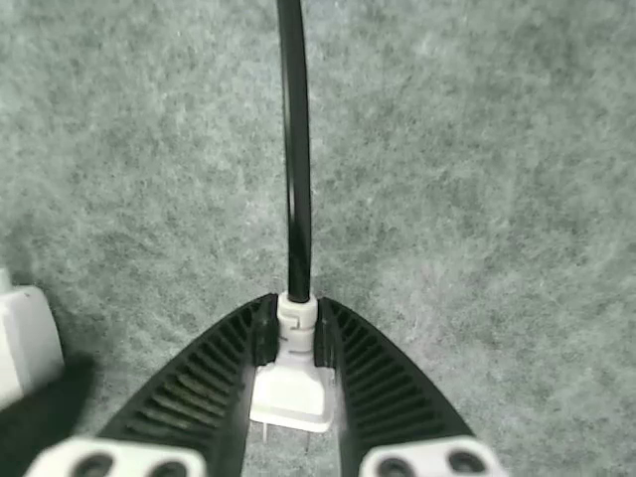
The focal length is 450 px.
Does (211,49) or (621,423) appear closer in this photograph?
(211,49)

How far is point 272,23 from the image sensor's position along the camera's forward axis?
132 millimetres

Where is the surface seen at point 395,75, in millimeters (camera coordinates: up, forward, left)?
(47, 133, -24)

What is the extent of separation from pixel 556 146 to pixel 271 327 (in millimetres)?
99

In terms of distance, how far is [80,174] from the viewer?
15.1cm

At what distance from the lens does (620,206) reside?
0.451ft

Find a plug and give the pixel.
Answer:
(291,392)

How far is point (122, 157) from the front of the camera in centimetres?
14.8

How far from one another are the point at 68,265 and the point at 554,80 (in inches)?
6.61

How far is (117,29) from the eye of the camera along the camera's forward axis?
0.137 m

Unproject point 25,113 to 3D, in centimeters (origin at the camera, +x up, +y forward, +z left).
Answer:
(3.9, 14.6, 9.3)

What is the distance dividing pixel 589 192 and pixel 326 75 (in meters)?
0.087

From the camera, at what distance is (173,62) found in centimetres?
13.8

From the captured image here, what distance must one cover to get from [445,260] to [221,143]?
0.082 metres

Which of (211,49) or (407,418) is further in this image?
(211,49)

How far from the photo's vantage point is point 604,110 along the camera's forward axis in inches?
5.14

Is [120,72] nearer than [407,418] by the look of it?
No

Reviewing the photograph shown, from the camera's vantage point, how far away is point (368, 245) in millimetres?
149
